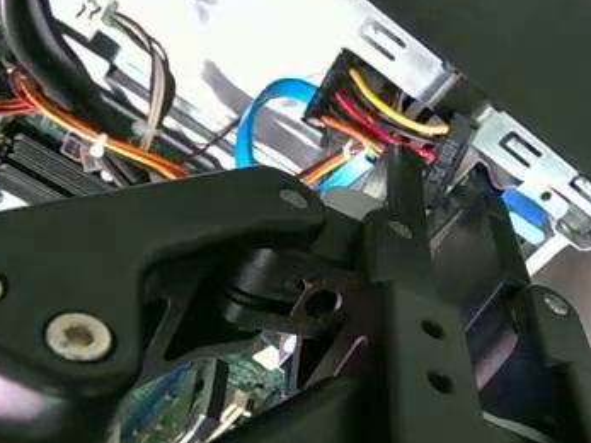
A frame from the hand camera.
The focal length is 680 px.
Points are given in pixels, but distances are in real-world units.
Please give distance of point (x=382, y=115) from point (x=244, y=205). Round it.
8cm.
Next, the distance between point (x=34, y=307) and point (x=12, y=154). Round it.
31cm.
depth of point (x=244, y=205)
Round it.
11cm.
Depth of point (x=174, y=62) from the viewer? Round it.
35cm.
Determine whether point (x=550, y=317) or point (x=382, y=115) is closer to the camera.
Point (x=550, y=317).
Is the separation between point (x=34, y=307) and the camera under 10cm? Write 1 for yes and 0 for no.
1
Give the depth of point (x=380, y=31) relative to the camera. Round it.
16cm.
